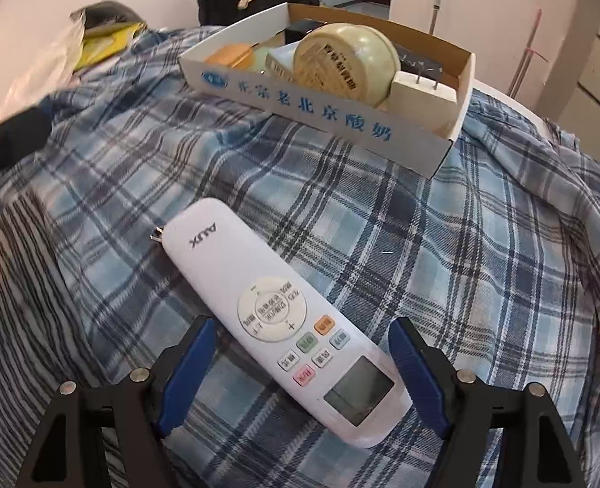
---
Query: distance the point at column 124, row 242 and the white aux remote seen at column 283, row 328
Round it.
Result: 12 centimetres
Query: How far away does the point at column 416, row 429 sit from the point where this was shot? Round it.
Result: 10 centimetres
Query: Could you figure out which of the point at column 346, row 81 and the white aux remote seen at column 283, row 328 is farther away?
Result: The point at column 346, row 81
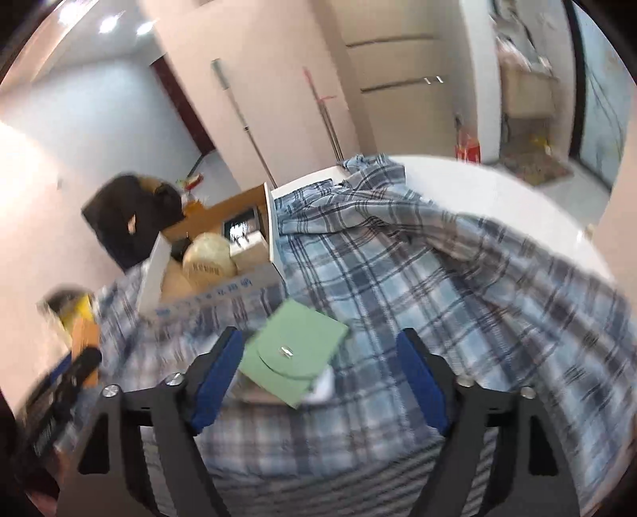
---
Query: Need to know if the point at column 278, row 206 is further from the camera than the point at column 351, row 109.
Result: No
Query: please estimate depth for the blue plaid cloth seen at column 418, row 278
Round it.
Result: 24 centimetres
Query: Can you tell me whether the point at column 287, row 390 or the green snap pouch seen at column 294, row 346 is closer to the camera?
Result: The point at column 287, row 390
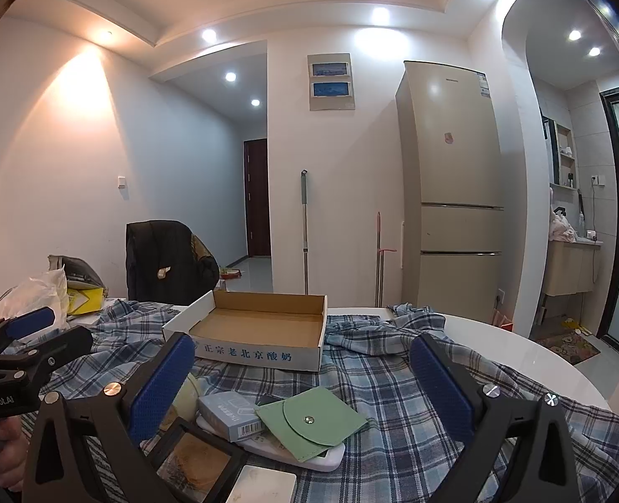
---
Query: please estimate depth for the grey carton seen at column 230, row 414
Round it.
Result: 19 centimetres
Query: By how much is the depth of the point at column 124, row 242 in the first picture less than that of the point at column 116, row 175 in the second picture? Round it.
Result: 160 centimetres
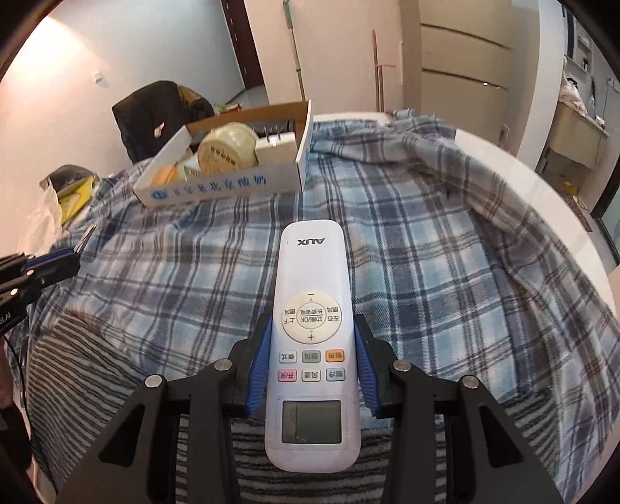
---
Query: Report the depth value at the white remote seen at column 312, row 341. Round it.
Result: 10 centimetres
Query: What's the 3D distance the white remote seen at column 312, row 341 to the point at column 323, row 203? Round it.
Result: 16 centimetres
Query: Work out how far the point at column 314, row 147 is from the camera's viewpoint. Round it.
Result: 30 centimetres
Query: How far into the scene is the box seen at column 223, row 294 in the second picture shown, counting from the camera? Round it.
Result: 30 centimetres
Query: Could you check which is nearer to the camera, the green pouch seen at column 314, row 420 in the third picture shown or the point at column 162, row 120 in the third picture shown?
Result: The green pouch seen at column 314, row 420 in the third picture shown
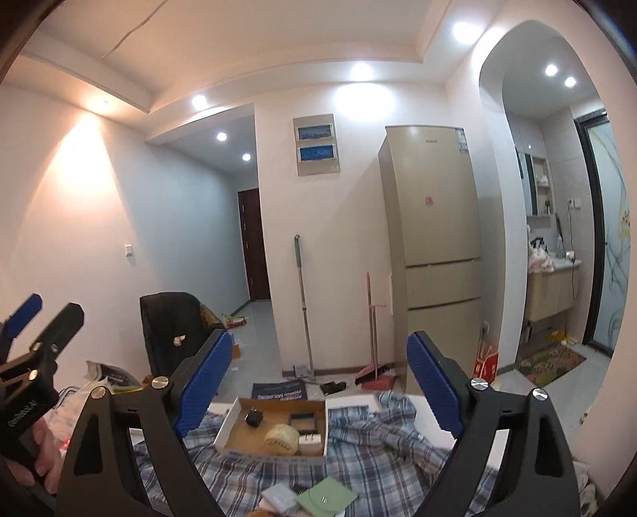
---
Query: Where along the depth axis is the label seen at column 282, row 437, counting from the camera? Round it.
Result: 39 centimetres
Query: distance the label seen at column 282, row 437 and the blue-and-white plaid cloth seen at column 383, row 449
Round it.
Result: 21 centimetres
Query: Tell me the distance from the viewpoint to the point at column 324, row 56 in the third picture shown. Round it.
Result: 154 centimetres
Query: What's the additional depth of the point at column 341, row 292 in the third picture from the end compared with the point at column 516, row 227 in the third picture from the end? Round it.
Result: 57 centimetres
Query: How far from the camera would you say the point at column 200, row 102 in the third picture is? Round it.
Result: 280 centimetres
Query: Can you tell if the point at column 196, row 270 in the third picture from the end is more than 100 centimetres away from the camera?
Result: Yes
